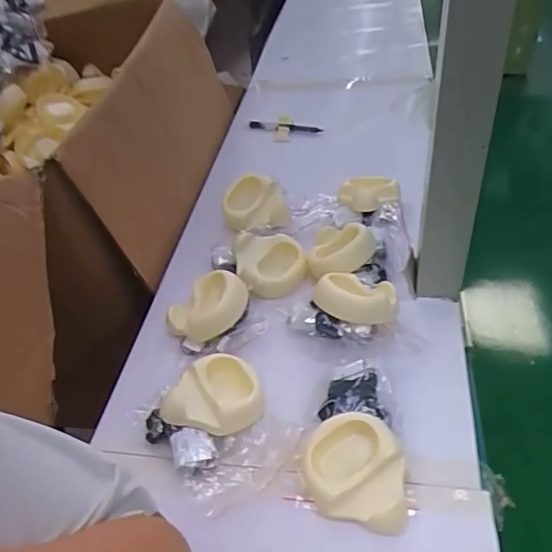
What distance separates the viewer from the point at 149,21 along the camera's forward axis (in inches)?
27.60

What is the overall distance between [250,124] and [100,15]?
26.8 centimetres

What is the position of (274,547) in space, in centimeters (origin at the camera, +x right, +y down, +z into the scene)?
(-0.1, 17.0, 32.7)

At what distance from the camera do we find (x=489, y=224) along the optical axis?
1.025m

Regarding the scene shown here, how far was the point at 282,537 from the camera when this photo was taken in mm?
332

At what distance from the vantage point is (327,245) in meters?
0.505

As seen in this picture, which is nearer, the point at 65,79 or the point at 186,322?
the point at 186,322

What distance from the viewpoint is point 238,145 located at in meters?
0.771

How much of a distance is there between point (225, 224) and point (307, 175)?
0.803 ft

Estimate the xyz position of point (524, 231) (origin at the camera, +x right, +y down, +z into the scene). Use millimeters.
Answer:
(489, -88, 1026)

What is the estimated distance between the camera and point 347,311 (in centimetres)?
42.2

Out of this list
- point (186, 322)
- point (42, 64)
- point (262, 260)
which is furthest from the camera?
point (42, 64)

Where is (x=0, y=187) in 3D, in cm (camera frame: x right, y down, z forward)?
(-22.7, -7.3, 43.2)

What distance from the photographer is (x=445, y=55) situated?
33.3 cm

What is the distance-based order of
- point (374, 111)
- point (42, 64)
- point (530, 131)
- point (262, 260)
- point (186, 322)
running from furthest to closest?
point (530, 131) > point (42, 64) > point (374, 111) > point (262, 260) > point (186, 322)

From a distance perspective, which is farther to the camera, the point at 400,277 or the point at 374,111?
the point at 374,111

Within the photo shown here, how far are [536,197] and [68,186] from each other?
82.9 cm

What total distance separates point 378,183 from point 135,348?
1.020ft

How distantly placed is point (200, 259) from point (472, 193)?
0.889 ft

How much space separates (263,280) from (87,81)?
0.595 metres

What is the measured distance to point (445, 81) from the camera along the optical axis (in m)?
0.347

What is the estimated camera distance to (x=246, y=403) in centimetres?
38.6

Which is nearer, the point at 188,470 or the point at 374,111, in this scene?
the point at 188,470
